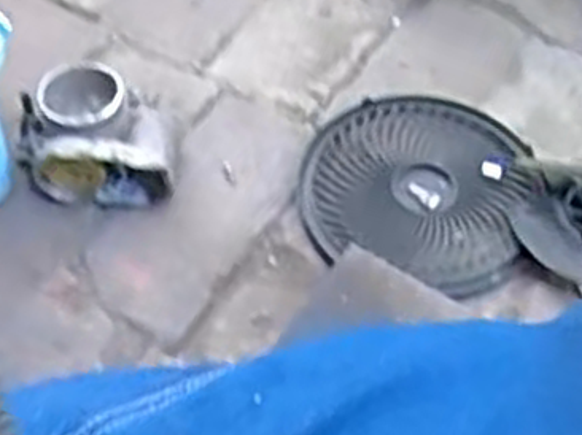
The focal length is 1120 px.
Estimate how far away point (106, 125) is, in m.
0.885
